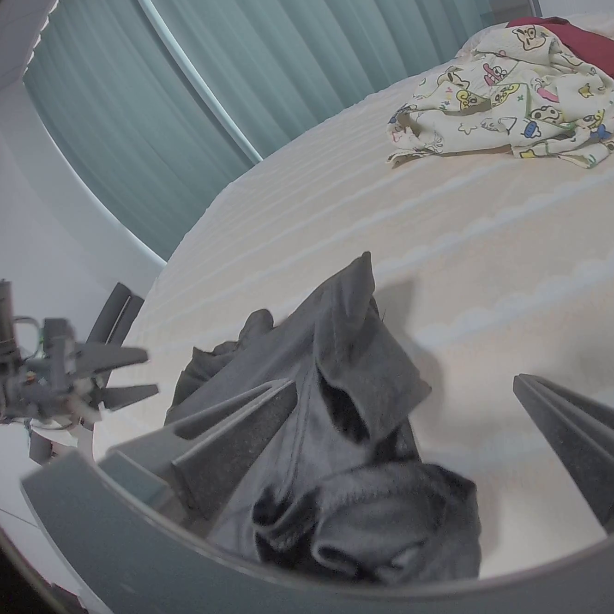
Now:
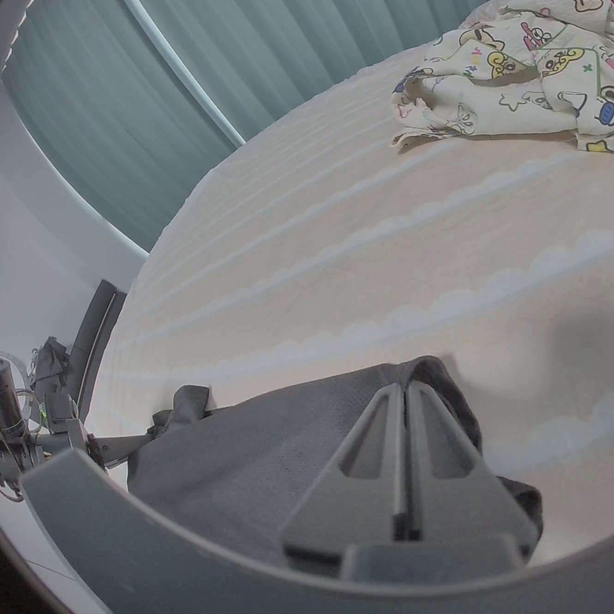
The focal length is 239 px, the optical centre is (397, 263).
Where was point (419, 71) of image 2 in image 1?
[407, 107]
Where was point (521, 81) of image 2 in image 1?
[483, 110]
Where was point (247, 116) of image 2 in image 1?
[263, 134]
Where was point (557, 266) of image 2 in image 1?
[481, 228]
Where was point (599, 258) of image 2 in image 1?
[510, 222]
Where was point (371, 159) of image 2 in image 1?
[373, 173]
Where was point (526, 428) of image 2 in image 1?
[453, 315]
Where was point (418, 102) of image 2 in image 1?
[407, 130]
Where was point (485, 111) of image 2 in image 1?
[449, 136]
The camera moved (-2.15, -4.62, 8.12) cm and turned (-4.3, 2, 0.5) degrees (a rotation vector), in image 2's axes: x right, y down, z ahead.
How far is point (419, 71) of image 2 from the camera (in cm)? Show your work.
Same point in image 1: (407, 107)
Lens distortion: too large to triangulate
Depth ~ 21.1 cm
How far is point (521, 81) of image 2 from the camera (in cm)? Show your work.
Same point in image 1: (483, 110)
Lens distortion: too large to triangulate
Depth ~ 19.7 cm
